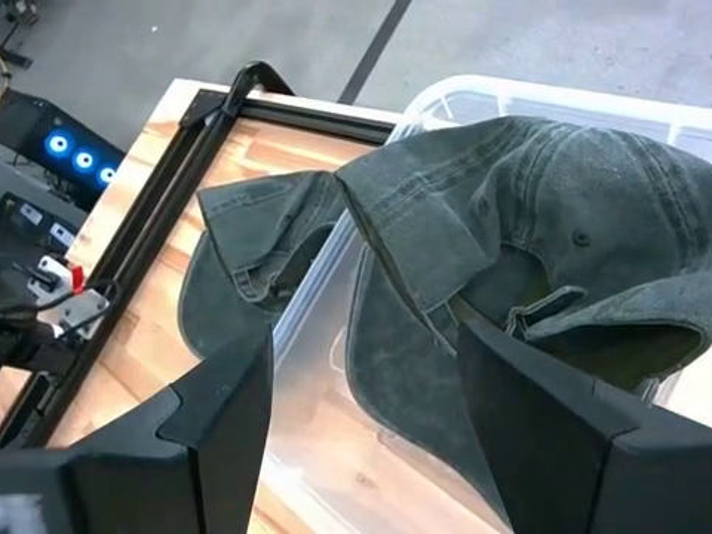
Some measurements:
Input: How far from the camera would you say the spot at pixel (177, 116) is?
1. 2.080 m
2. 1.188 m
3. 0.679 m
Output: 3. 0.679 m
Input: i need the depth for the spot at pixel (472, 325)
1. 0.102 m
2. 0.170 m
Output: 1. 0.102 m
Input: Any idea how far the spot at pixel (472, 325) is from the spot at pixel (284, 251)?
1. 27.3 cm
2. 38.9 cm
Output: 2. 38.9 cm
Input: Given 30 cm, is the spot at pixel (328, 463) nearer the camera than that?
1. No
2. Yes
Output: 1. No
